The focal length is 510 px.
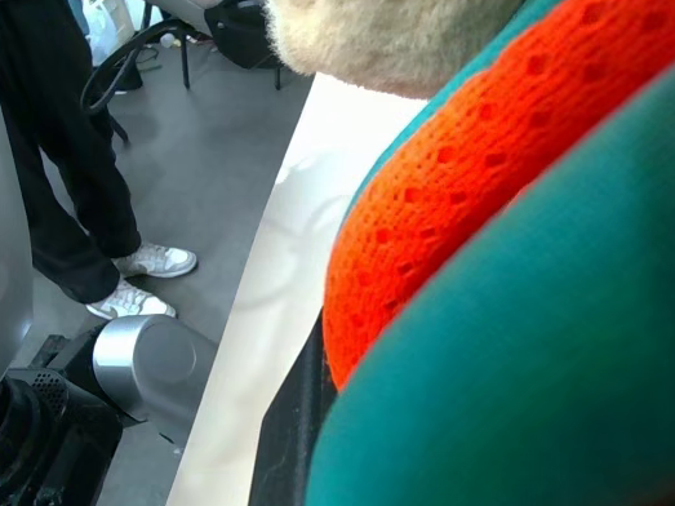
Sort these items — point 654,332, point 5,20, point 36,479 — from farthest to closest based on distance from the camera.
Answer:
point 5,20, point 36,479, point 654,332

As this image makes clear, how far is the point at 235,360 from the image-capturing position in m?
0.33

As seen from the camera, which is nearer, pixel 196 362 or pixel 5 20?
pixel 196 362

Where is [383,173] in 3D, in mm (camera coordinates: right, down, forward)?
(6, -10, 62)

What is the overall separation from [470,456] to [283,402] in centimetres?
2.7

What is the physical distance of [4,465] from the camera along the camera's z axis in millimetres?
247

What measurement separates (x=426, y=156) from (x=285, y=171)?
0.39 meters

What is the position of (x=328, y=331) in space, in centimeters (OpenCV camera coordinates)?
(-0.1, 1.0, 6.5)

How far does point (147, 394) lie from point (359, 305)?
1.183 feet

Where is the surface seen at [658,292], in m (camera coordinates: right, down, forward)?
(0.033, 0.004, 0.051)

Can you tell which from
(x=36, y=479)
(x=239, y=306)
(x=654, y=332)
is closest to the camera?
(x=654, y=332)

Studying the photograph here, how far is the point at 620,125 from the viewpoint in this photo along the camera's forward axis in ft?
0.17

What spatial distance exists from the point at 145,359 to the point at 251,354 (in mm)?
99

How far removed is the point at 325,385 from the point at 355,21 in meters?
0.05

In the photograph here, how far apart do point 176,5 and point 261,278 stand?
7.44 inches

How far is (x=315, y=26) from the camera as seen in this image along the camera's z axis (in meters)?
0.07

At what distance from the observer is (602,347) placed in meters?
0.05

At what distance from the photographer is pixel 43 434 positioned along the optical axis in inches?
10.60

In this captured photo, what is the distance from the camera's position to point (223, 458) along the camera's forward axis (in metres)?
0.28

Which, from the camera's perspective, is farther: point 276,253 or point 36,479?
point 276,253

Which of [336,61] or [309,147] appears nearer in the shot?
[336,61]

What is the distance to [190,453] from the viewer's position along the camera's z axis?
28.5 cm

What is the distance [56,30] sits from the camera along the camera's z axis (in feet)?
2.95
